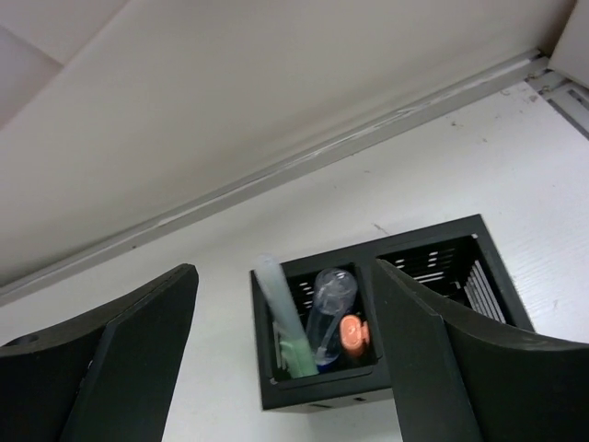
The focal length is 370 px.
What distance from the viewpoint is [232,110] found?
42.9 centimetres

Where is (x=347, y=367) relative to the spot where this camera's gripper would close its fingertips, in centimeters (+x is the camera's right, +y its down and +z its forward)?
(4.2, 8.4, 11.0)

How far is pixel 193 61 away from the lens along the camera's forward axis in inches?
14.15

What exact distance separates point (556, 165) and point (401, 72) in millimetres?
214

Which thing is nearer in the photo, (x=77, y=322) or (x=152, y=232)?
(x=77, y=322)

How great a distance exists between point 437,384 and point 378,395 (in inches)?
8.49

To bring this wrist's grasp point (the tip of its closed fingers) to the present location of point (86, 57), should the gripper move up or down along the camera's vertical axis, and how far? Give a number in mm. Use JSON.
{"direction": "up", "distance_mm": 169}

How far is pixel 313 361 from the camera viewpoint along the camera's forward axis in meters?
0.288

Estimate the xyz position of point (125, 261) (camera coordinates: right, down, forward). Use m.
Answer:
(-0.241, 0.053, 0.512)

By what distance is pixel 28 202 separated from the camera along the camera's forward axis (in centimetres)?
44.8

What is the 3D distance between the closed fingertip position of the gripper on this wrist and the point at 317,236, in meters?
0.301

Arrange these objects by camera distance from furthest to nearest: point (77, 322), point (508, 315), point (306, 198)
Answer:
point (306, 198) > point (508, 315) > point (77, 322)

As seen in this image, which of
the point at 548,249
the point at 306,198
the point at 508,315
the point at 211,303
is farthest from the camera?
the point at 306,198

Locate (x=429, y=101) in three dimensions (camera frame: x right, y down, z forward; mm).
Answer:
(187, -171, 507)

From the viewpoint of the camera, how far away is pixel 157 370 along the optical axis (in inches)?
4.25

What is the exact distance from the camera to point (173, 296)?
12.2 cm

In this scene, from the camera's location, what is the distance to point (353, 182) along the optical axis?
1.548 feet

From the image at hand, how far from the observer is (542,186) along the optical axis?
40.3cm

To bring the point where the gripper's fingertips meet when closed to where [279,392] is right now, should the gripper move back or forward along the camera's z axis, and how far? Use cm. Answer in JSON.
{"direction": "forward", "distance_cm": 10.2}

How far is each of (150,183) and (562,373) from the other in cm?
50.2

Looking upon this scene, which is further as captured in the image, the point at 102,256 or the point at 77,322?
the point at 102,256

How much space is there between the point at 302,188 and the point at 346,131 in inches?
4.50

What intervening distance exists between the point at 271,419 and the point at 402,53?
1.442 ft

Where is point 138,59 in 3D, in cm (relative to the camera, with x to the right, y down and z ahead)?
(-14.9, -15.5, 34.0)

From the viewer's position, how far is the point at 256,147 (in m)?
0.497

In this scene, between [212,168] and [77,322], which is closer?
[77,322]

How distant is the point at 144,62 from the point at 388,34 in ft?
0.864
